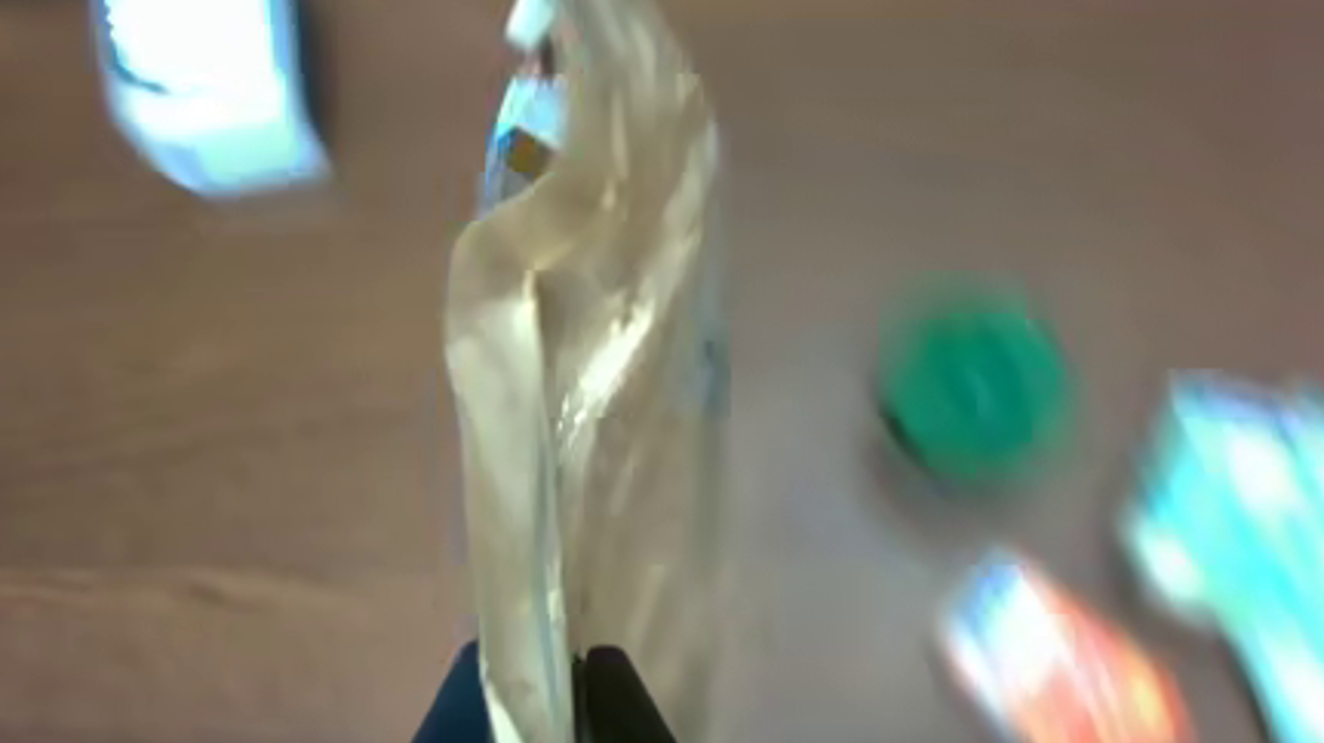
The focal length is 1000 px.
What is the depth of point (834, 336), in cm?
45.7
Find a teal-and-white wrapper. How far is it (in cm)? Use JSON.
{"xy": [1322, 594], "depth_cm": 37.2}
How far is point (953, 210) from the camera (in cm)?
46.5
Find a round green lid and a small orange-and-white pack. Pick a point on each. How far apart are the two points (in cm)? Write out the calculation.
Round green lid: at (972, 388), depth ≈ 35.4 cm
Small orange-and-white pack: at (1070, 686), depth ≈ 38.5 cm
Gap across the image ≈ 12.9 cm
Depth gap = 38.5 - 35.4 = 3.1 cm
Distance = √(gap across the image² + depth gap²) = √(12.9² + 3.1²) = 13.3 cm
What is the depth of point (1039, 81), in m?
0.479
